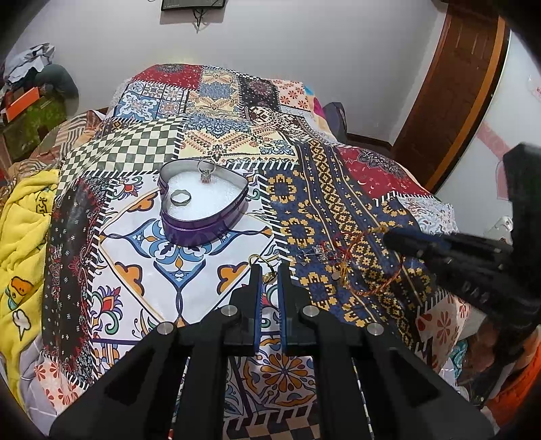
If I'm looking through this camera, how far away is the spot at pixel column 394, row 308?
7.0 in

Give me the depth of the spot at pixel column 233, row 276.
7.0 in

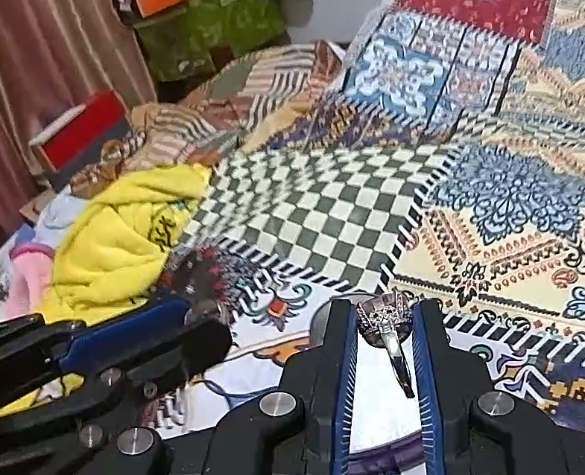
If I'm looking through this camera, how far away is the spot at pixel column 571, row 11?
21.5 in

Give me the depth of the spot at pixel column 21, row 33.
58.2 in

